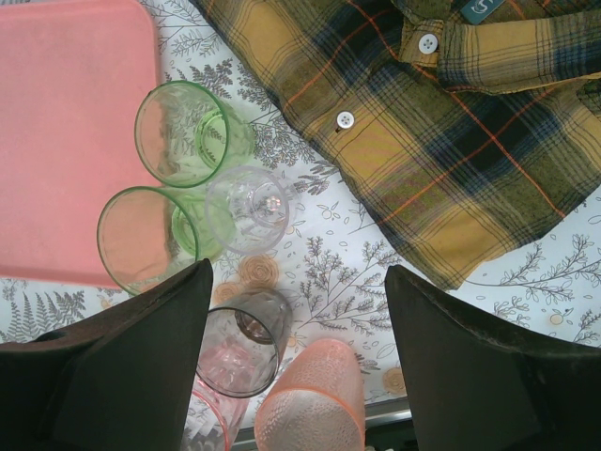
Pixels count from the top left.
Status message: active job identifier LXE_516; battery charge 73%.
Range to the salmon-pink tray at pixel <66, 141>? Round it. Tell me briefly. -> It's 37 cm away.
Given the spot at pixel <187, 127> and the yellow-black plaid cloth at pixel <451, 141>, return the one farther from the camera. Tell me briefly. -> The spot at pixel <187, 127> is farther.
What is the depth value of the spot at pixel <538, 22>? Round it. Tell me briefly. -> 23 cm or so.
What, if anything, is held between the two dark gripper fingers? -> Nothing is held between the two gripper fingers.
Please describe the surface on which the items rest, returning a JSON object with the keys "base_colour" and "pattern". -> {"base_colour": "white", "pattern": "floral and leaf print"}
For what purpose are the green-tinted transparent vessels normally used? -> Holding beverages for drinking
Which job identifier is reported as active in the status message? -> LXE_516
